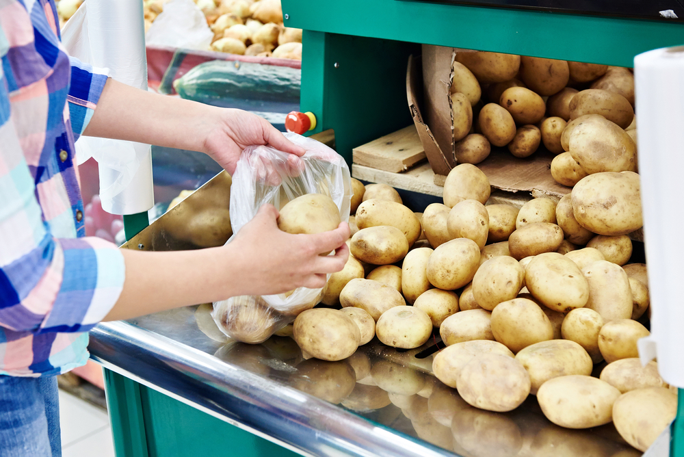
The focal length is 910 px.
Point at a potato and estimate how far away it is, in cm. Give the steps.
Position in the image: (577, 401)
Opposite edges: (537, 399), (613, 403)
Apparent span = sqrt((613 - 537)^2 + (403 - 399)^2) = 76 px
Real span: about 8.1 cm
Depth = focal length * real span / apparent span = 910 * 8.1 / 76 = 97.0 cm
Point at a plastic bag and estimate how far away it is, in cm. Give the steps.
Position in the image: (278, 191)
Opposite edges: (247, 341), (303, 137)
Apparent span = sqrt((303 - 247)^2 + (341 - 137)^2) = 212 px
Real span: about 26.8 cm
Depth = focal length * real span / apparent span = 910 * 26.8 / 212 = 115.0 cm
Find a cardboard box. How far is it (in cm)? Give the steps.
Position in the image: (440, 128)
Opposite edges: (406, 73), (557, 198)
Apparent span = sqrt((557 - 406)^2 + (198 - 73)^2) = 196 px
Real span: about 30.7 cm
Depth = focal length * real span / apparent span = 910 * 30.7 / 196 = 142.5 cm
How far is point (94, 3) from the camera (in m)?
1.30
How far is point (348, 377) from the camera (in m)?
1.09
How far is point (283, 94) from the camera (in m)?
1.88
